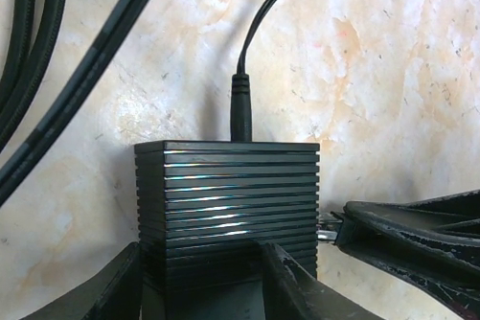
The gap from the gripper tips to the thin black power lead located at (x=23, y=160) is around 7.0 cm.
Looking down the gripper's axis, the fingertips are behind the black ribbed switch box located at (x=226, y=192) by 1.1 cm.
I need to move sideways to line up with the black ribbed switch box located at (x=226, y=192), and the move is 0.8 cm right.
